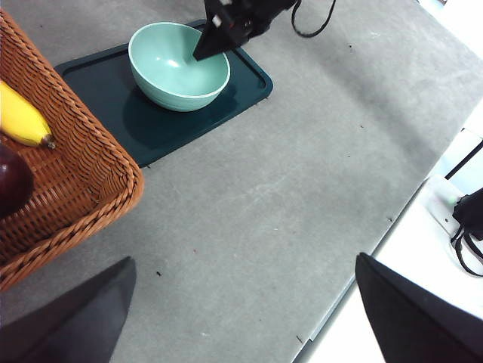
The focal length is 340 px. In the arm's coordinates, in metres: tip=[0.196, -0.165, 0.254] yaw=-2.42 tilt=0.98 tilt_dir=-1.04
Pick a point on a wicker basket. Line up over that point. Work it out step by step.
Wicker basket: at (87, 181)
Going straight down, the gripper lands at: (177, 357)
Offset right in the image ~ -0.110 m
Offset up in the image ~ 0.151 m
Image right, in the arm's axes = (cos(yaw), sin(yaw)) = (cos(-2.42), sin(-2.42)) = (-0.751, -0.661)
Image up, in the arm's axes = (-sin(yaw), cos(yaw)) = (0.661, -0.751)
Move = offset right * image right + offset up * image up = -0.110 * (-0.751, -0.661) + 0.151 * (0.661, -0.751) = (0.182, -0.041) m
Target = tip + move = (0.196, -0.165) + (0.182, -0.041) = (0.378, -0.206) m
Length of the move = sqrt(0.182**2 + (-0.041)**2) = 0.187 m
Lined up before moving (within 0.02 m)? 0.187 >= 0.02, so no
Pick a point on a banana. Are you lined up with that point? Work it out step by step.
Banana: at (23, 122)
Going straight down, the gripper lands at: (177, 357)
Offset right in the image ~ -0.169 m
Offset up in the image ~ 0.179 m
Image right, in the arm's axes = (cos(yaw), sin(yaw)) = (cos(-2.42), sin(-2.42)) = (-0.751, -0.661)
Image up, in the arm's axes = (-sin(yaw), cos(yaw)) = (0.661, -0.751)
Move = offset right * image right + offset up * image up = -0.169 * (-0.751, -0.661) + 0.179 * (0.661, -0.751) = (0.245, -0.023) m
Target = tip + move = (0.196, -0.165) + (0.245, -0.023) = (0.441, -0.188) m
Length of the move = sqrt(0.245**2 + (-0.023)**2) = 0.246 m
Lined up (within 0.02 m)? 0.246 >= 0.02, so no
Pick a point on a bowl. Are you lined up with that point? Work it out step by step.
Bowl: at (178, 82)
Going straight down, the gripper lands at: (177, 357)
Offset right in the image ~ -0.039 m
Offset up in the image ~ 0.328 m
Image right, in the arm's axes = (cos(yaw), sin(yaw)) = (cos(-2.42), sin(-2.42)) = (-0.751, -0.661)
Image up, in the arm's axes = (-sin(yaw), cos(yaw)) = (0.661, -0.751)
Move = offset right * image right + offset up * image up = -0.039 * (-0.751, -0.661) + 0.328 * (0.661, -0.751) = (0.246, -0.221) m
Target = tip + move = (0.196, -0.165) + (0.246, -0.221) = (0.442, -0.386) m
Length of the move = sqrt(0.246**2 + (-0.221)**2) = 0.331 m
Lined up (within 0.02 m)? 0.331 >= 0.02, so no
